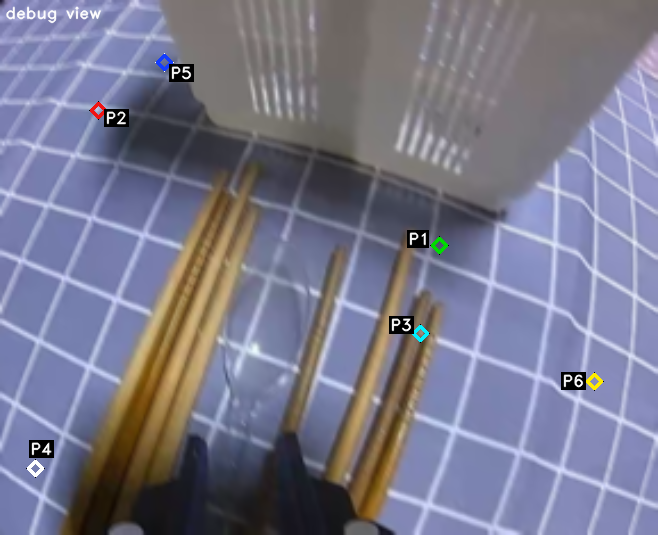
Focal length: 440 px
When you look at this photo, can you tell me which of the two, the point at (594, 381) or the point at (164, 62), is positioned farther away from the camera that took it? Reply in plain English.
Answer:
Measured from the camera, the farther of the point at (594, 381) and the point at (164, 62) is the point at (164, 62).
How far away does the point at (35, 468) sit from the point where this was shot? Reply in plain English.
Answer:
The point at (35, 468) sits 5.2 inches from the camera.
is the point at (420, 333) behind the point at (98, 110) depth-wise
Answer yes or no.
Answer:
No
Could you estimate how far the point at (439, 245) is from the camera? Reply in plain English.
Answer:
The scene depth at the point at (439, 245) is 7.0 inches.
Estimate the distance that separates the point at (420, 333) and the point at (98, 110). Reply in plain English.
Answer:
Straight-line distance, the point at (420, 333) to the point at (98, 110): 7.4 inches.
